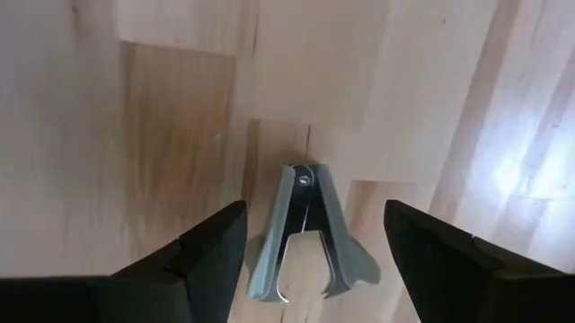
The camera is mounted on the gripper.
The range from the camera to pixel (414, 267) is 8.6 cm.
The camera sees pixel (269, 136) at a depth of 11.4 cm.
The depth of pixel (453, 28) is 11.1 cm.
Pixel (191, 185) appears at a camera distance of 11.6 cm.
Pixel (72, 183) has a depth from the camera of 10.7 cm.
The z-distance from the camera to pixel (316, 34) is 10.3 cm.
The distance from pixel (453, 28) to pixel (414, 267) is 9.1 cm.
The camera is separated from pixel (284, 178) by 11.0 cm.
